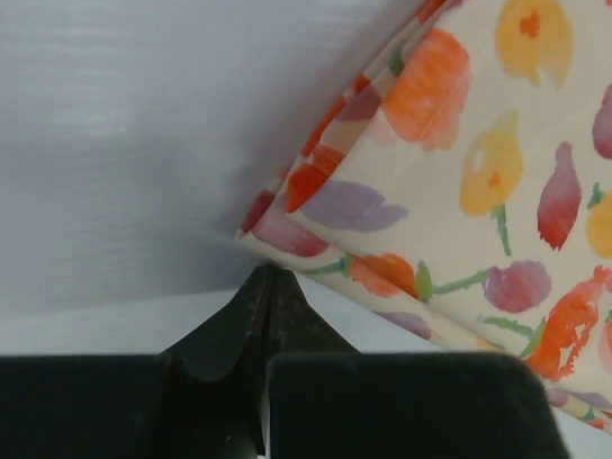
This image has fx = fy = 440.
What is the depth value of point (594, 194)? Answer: 15 centimetres.
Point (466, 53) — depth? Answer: 12 centimetres.
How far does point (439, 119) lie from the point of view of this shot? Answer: 12 centimetres.
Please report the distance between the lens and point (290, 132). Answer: 12 centimetres.
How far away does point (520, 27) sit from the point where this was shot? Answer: 12 centimetres.
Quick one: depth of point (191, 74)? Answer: 11 centimetres.
